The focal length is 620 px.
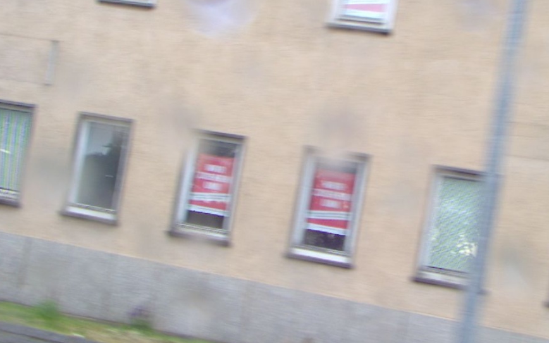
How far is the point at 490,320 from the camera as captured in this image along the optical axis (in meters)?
7.72

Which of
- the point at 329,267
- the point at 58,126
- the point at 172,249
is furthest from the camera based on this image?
the point at 58,126

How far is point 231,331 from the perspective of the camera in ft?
28.9

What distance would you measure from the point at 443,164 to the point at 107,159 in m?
5.73

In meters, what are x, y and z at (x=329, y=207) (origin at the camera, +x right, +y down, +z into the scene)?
(0.79, 0.48, 8.83)

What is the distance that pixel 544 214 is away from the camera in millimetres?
7751

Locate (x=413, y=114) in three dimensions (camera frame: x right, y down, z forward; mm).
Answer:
(1907, -749, 8506)

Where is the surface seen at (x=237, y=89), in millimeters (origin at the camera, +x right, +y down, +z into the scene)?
(-498, -1117, 9377)

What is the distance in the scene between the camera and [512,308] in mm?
7668

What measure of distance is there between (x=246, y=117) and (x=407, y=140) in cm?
234

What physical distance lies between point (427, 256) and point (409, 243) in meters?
0.30

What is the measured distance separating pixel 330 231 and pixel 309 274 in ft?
2.18

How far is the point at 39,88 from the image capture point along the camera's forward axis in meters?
10.4

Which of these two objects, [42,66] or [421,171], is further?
[42,66]

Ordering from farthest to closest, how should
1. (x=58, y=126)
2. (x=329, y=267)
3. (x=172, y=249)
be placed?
(x=58, y=126) → (x=172, y=249) → (x=329, y=267)

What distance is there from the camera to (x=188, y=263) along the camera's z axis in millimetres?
9236

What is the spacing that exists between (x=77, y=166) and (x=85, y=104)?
90cm

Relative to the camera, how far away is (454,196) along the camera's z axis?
8.25 metres

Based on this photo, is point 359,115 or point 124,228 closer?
point 359,115

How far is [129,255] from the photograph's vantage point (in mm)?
9545

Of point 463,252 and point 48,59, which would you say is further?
point 48,59

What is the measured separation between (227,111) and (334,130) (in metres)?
1.61

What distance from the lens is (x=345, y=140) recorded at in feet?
28.8
